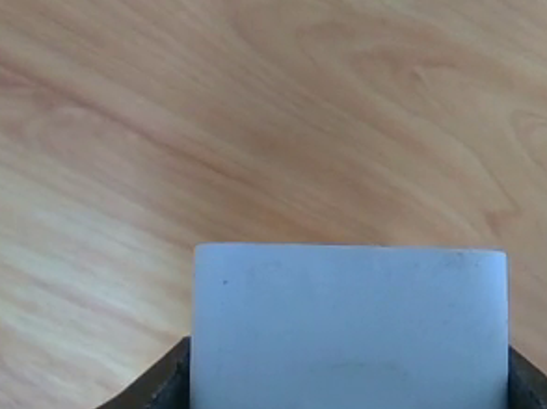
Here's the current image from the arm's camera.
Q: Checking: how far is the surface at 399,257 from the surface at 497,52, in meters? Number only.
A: 0.094
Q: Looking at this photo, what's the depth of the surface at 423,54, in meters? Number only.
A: 0.186
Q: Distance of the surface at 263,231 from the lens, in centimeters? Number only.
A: 18.9
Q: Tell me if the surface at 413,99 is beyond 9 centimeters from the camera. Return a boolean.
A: True
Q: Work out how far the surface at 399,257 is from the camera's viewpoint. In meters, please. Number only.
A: 0.116
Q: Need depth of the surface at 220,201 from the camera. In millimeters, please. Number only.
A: 188
